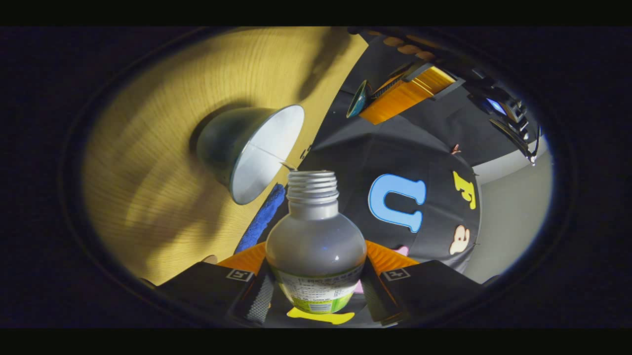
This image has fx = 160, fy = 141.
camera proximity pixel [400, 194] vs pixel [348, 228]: pixel [348, 228]
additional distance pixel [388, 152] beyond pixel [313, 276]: 64.5 cm
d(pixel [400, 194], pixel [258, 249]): 74.7 cm
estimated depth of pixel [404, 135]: 71.5 cm
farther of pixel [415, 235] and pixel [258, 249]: pixel [415, 235]
